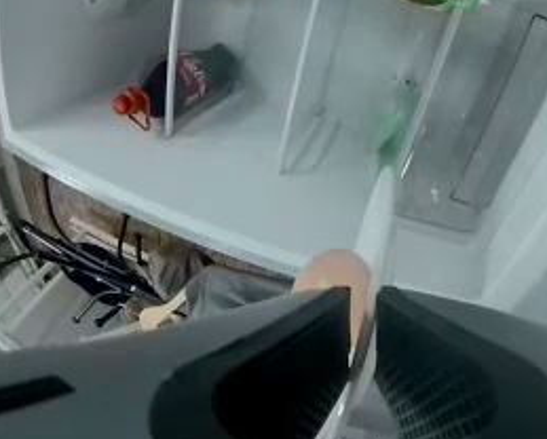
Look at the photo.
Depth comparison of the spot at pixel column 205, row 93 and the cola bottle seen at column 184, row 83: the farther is the spot at pixel column 205, row 93.
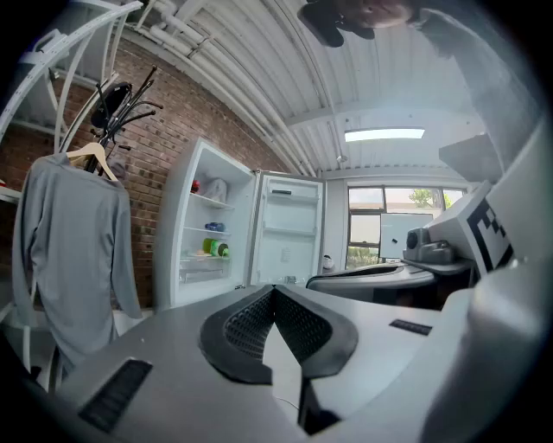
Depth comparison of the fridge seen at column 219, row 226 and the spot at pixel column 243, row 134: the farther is the spot at pixel column 243, row 134.
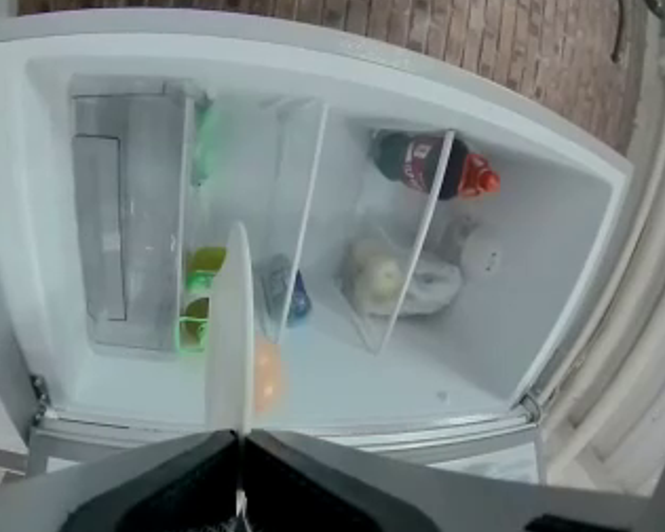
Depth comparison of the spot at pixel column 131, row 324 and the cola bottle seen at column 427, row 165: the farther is the cola bottle seen at column 427, row 165.
